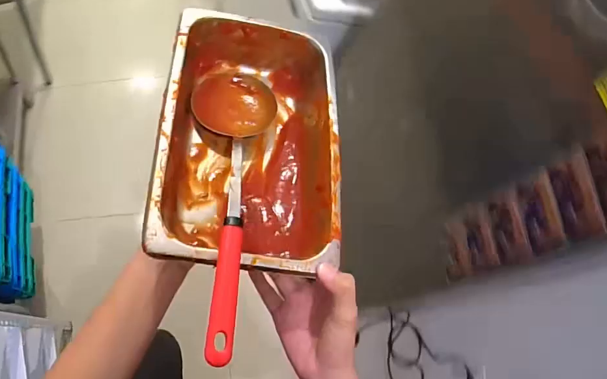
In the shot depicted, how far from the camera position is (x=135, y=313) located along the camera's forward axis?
0.311 meters

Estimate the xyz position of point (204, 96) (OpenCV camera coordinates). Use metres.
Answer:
(-0.095, -0.096, 0.388)

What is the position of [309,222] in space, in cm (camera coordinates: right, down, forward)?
(0.6, 2.9, 34.9)

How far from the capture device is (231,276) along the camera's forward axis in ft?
0.901

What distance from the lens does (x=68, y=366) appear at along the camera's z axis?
268mm

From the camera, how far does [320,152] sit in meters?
0.365

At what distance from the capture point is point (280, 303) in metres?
0.362

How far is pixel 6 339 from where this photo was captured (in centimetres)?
60.9

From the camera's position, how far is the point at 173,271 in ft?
1.125

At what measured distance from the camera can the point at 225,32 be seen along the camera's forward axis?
399 millimetres

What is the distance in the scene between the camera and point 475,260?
52.5 centimetres
